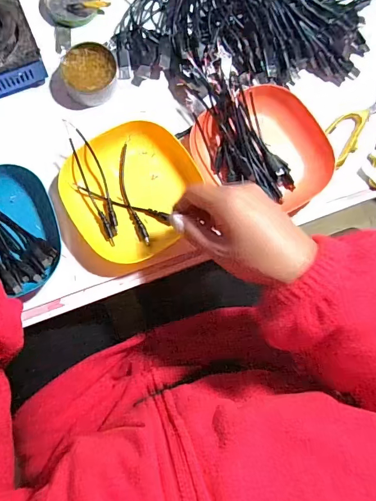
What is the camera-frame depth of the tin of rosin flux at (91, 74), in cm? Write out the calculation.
Edges: (88, 41), (88, 107)
Actual span across the line of sight ≈ 7.5 cm
Span in the image = 107 - 41 = 66 px
Focal length ≈ 390 px
Depth = focal length × actual span / span in the image = 390 × 7.5 / 66 = 44.3 cm
